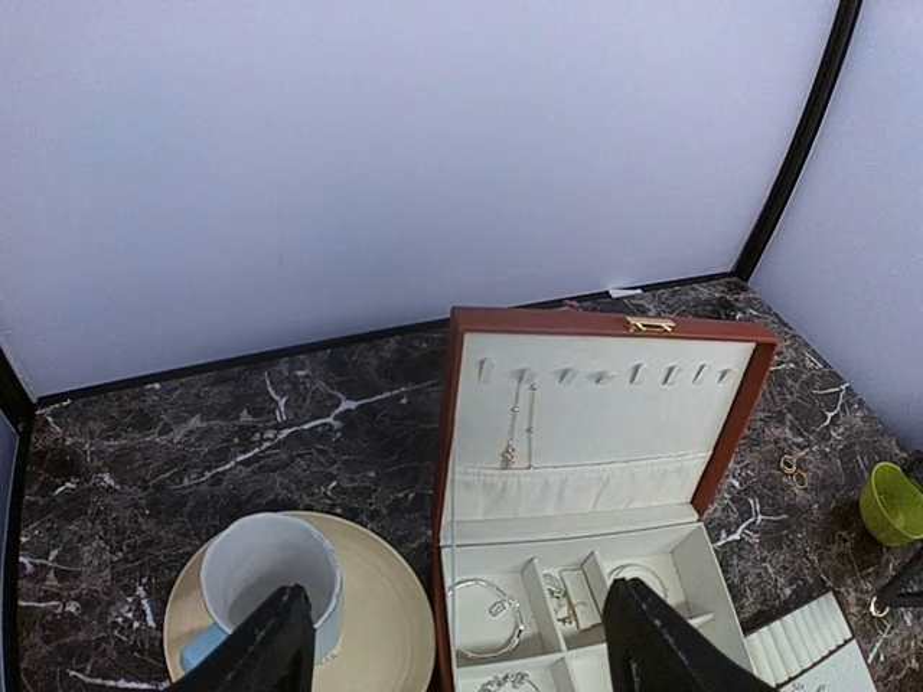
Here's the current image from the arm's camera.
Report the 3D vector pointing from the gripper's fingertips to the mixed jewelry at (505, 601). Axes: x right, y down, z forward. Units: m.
0.042, 0.146, 0.262

